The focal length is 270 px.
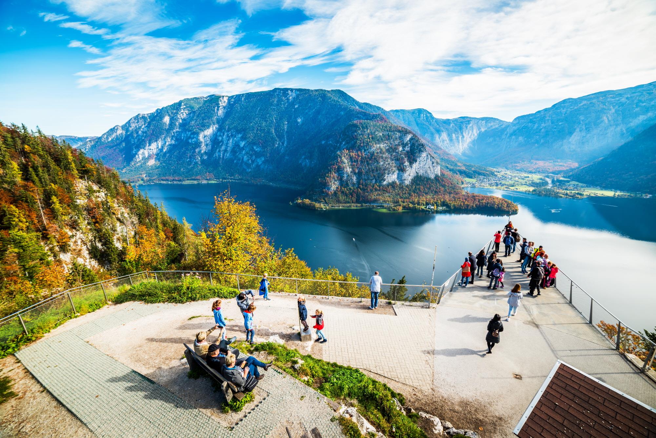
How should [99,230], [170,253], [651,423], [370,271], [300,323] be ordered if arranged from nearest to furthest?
[651,423], [300,323], [170,253], [99,230], [370,271]

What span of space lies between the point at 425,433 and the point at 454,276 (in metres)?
9.80

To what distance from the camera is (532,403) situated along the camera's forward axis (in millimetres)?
6562

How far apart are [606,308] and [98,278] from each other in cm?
7612

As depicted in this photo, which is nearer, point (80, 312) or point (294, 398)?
point (294, 398)

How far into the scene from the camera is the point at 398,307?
13383 millimetres

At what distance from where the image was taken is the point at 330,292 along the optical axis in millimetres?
18375

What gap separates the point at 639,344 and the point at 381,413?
9220 millimetres

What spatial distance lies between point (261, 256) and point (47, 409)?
79.2 feet

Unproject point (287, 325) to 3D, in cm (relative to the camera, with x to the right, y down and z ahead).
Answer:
(-175, 459, 1161)

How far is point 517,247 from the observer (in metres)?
20.3

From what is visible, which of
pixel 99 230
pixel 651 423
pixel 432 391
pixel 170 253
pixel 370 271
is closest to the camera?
pixel 651 423

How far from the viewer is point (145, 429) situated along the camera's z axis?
620 centimetres

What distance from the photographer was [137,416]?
6531mm

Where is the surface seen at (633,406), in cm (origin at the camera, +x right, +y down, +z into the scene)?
(687, 420, 606)

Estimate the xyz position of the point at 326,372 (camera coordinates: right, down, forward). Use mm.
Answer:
(-51, 4787, 8398)

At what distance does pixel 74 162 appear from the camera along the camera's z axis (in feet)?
161

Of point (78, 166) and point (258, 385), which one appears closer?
point (258, 385)

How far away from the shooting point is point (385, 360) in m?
9.60

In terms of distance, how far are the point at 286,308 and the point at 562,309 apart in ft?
41.8

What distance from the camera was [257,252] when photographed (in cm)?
2688

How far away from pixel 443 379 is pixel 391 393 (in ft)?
6.78

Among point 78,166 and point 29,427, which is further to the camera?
point 78,166
